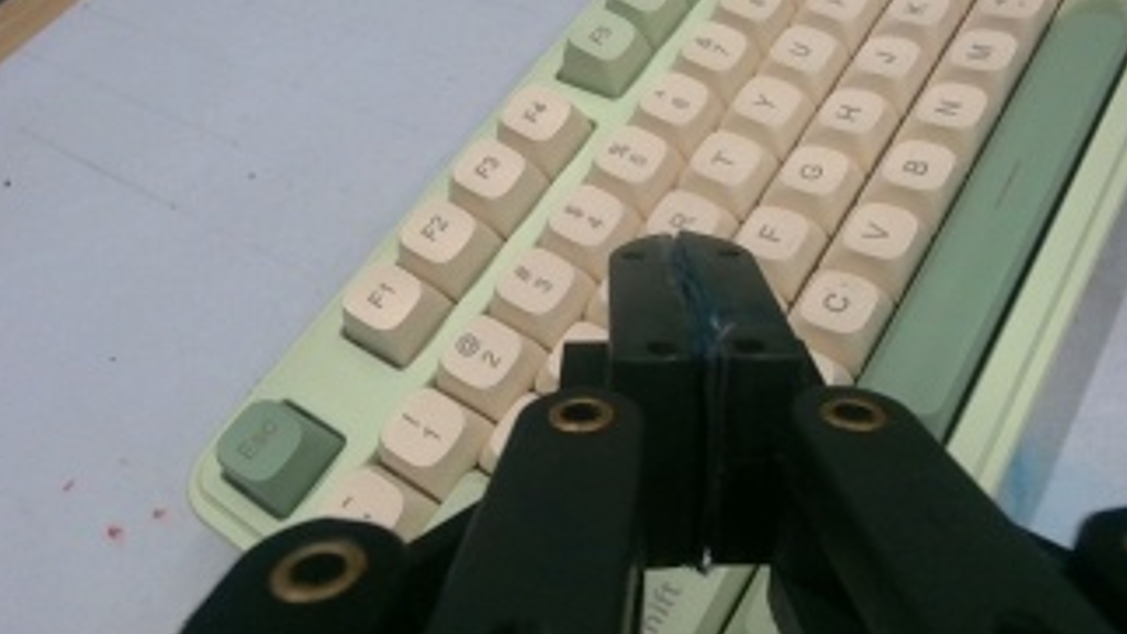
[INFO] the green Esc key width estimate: 2 cm
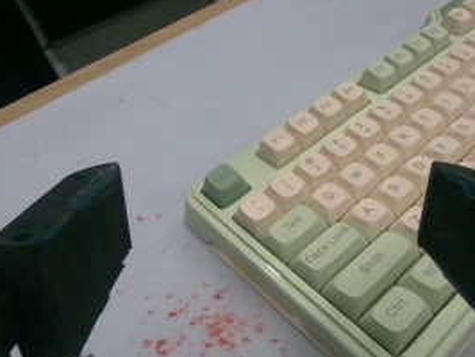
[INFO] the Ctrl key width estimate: 2 cm
